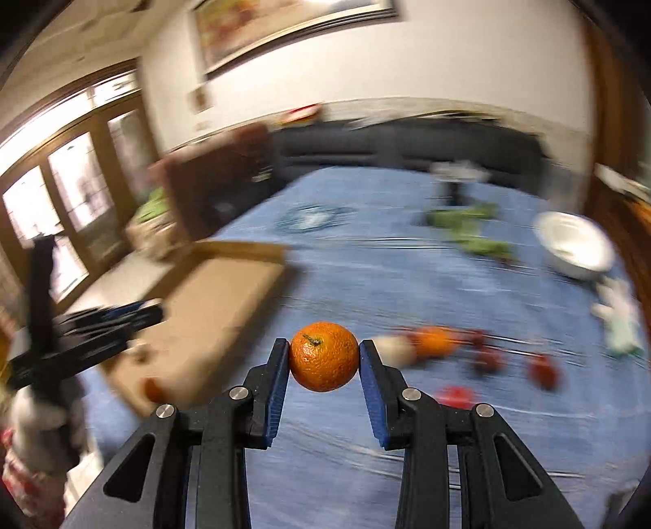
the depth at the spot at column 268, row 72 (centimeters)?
139.3 centimeters
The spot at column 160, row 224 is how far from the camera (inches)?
68.9 inches
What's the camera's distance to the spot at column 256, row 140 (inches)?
62.9 inches
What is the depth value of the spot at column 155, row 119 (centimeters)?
228.6 centimeters
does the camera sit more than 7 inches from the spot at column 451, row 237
Yes
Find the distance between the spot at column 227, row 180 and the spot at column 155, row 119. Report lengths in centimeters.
231.9 centimeters
